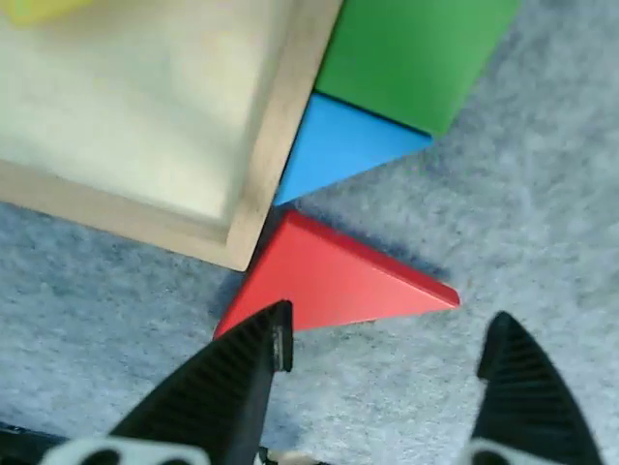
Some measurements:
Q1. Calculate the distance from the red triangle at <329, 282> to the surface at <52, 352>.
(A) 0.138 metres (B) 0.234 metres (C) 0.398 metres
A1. A

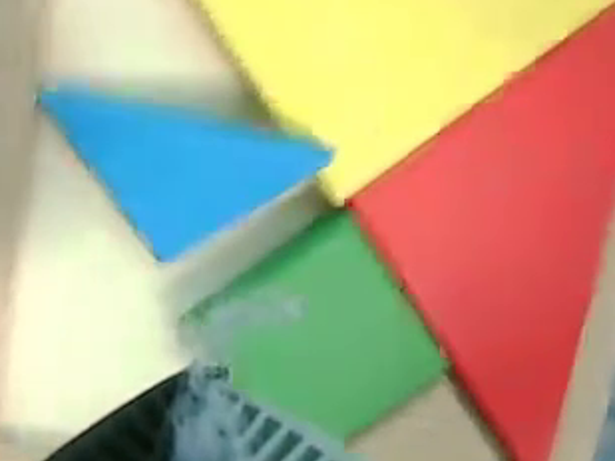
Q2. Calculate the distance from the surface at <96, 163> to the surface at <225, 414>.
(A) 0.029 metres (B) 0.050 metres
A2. B

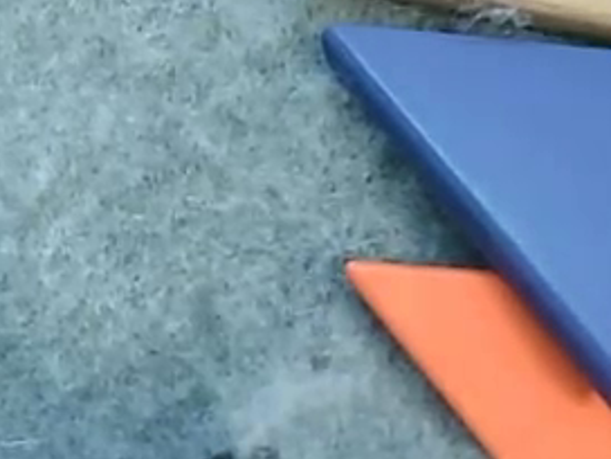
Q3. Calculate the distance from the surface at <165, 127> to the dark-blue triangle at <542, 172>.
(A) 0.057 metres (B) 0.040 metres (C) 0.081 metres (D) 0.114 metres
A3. A

